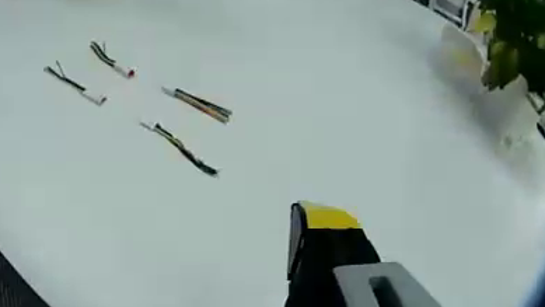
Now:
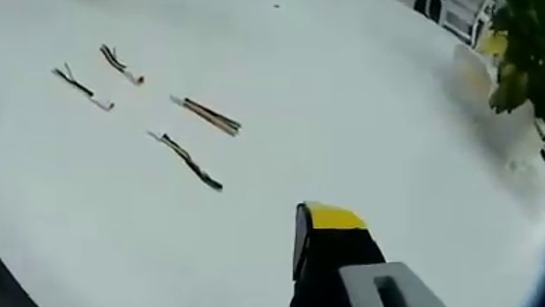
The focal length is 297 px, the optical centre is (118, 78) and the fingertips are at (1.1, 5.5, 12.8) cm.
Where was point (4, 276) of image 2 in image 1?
[11, 275]
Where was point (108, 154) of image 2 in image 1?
[102, 147]
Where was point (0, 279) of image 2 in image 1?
[6, 278]
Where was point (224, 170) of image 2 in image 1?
[218, 157]
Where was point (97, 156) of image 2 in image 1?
[91, 149]
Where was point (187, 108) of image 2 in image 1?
[178, 98]
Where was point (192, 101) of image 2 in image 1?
[183, 92]
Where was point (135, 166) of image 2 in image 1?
[129, 156]
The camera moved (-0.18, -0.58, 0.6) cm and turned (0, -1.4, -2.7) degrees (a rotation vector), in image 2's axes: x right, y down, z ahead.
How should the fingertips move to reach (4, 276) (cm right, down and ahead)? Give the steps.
In image 1: (11, 275)
Lens distortion: too large to triangulate
Estimated depth ~ 16.9 cm
Right of the camera ~ -8.2 cm
Down from the camera ~ 14.4 cm
From the fingertips = (right, down, depth) - fingertips = (-8.2, 14.4, 16.9) - (1.1, 5.5, 12.8) = (-9.3, 8.9, 4.1) cm
Between the fingers? no
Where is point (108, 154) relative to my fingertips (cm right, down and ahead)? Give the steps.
In image 1: (102, 147)
Lens distortion: small
Corrected for the turn = (102, 147) rotated by (0, 1.4, 2.7) degrees = (106, 146)
Disparity in y = 146 - 154 = -8 px, too small to triangulate
Estimated depth ~ 26.3 cm
Right of the camera ~ -0.9 cm
Down from the camera ~ 7.0 cm
From the fingertips = (right, down, depth) - fingertips = (-0.9, 7.0, 26.3) - (1.1, 5.5, 12.8) = (-2.0, 1.5, 13.5) cm
Between the fingers? no
